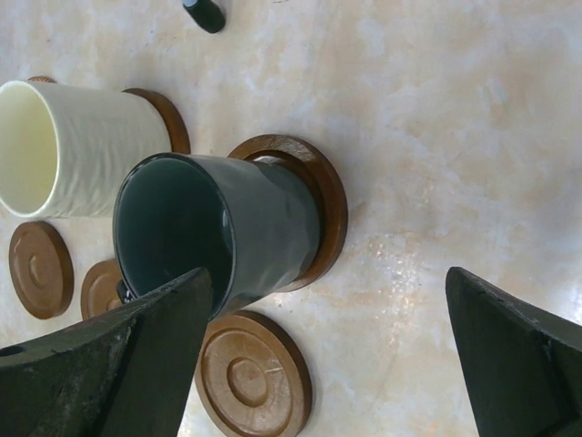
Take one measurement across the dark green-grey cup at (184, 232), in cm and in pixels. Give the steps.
Real size ≈ 11.6 cm
Edge pixels: (113, 222), (315, 252)
Size in the image = √((315 - 113)² + (252 - 222)²) = 204 px
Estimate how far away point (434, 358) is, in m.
0.24
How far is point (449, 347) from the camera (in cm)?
23.7
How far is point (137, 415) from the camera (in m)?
0.09
